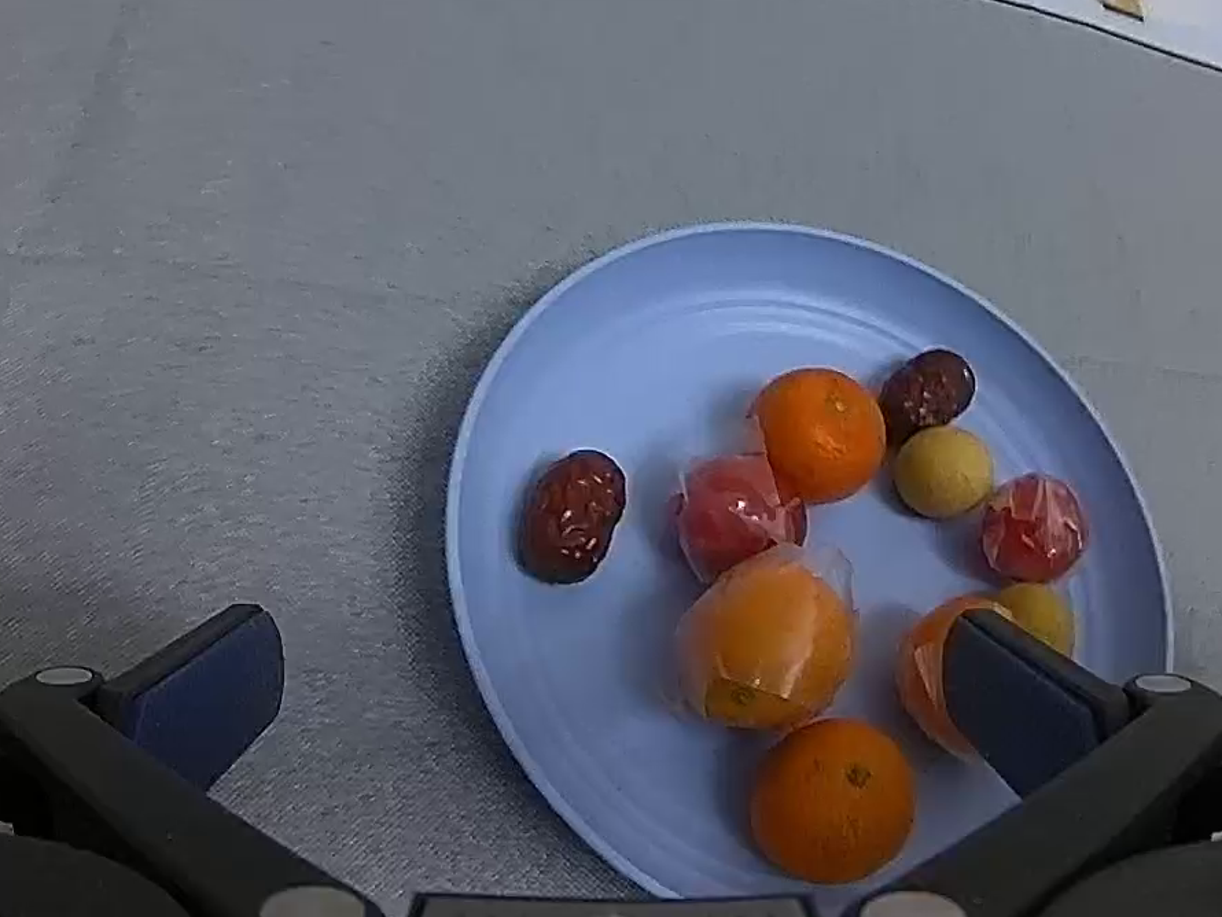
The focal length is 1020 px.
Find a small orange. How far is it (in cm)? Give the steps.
Pixel: (821, 422)
Opposite edges: (792, 370), (853, 492)
Apparent size = √((853 − 792)² + (492 − 370)²) = 136 px
Real size ≈ 3.5 cm
Distance from the camera = focal length × real size / apparent size = 1020 × 3.5 / 136 = 26.2 cm
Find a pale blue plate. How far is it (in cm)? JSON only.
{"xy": [646, 353], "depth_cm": 27.9}
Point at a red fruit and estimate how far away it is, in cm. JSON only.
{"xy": [1034, 533], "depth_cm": 25.6}
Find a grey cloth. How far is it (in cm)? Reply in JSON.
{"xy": [43, 267], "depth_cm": 25.3}
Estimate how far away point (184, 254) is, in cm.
26.7
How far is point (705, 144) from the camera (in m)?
0.34
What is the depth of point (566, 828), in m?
0.21
